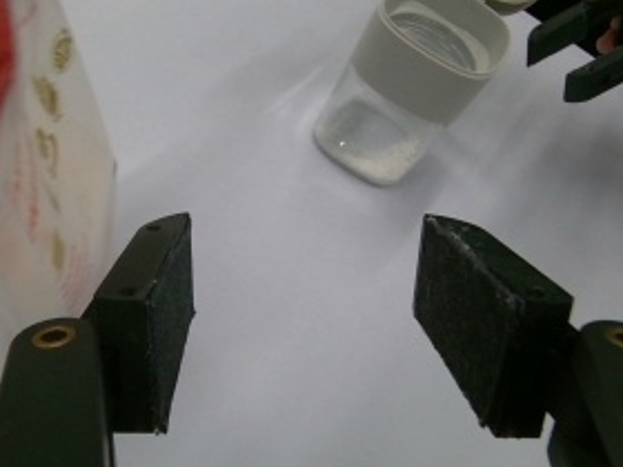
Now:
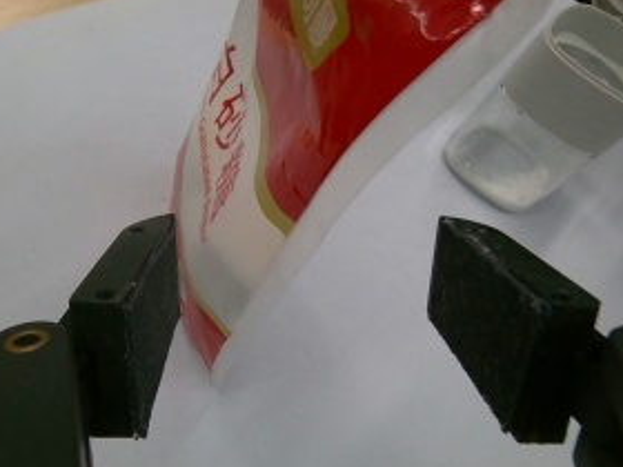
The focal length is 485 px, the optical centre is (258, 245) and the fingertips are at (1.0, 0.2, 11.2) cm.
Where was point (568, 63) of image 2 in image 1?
[409, 42]
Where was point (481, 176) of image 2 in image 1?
[350, 154]
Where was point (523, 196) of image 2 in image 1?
[392, 170]
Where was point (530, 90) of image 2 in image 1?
[378, 71]
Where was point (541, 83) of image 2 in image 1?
[387, 63]
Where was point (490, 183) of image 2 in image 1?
[359, 160]
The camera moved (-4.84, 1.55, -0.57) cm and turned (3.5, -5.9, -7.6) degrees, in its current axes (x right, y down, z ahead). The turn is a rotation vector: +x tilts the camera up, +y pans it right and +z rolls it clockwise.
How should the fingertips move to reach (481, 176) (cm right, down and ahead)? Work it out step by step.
Same point in image 1: (350, 154)
Lens distortion: small
Without the rotation = (350, 154) rotated by (-3.5, 5.9, 7.6) degrees = (411, 199)
Shift in x = 411 - 481 = -70 px
Pixels from centre = 411 - 258 = 153 px
Depth = (focal length × move right - pixels from centre × move ahead) / shift = (485 × (-4.84) - 153 × (-0.57)) / (-70) = (-2347.4 - (-87.21)) / (-70) = -2260.19 / (-70) = 32.3 cm
Right of the camera = (x - centre x) × depth / focal length = (481 - 258) × 32.3 / 485 = 14.9 cm
Down from the camera = (y - centre y) × depth / focal length = (176 - 245) × 32.3 / 485 = -4.6 cm
From the fingertips = (right, down, depth) - fingertips = (14.9, -4.6, 32.3) - (1.0, 0.2, 11.2) = (13.9, -4.8, 21.1) cm
Between the fingers? no
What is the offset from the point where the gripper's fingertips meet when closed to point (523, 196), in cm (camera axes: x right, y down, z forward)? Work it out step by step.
Same point in image 1: (392, 170)
Lens distortion: small
Without the rotation = (392, 170) rotated by (-3.5, 5.9, 7.6) degrees = (453, 220)
Shift in x = 453 - 523 = -70 px
Pixels from centre = 453 - 258 = 195 px
Depth = (focal length × move right - pixels from centre × move ahead) / shift = (485 × (-4.84) - 195 × (-0.57)) / (-70) = (-2347.4 - (-111.15)) / (-70) = -2236.25 / (-70) = 31.9 cm
Right of the camera ≈ 17.6 cm
Down from the camera ≈ -3.2 cm
From the fingertips = (right, down, depth) - fingertips = (17.6, -3.2, 31.9) - (1.0, 0.2, 11.2) = (16.6, -3.4, 20.7) cm
Between the fingers? no
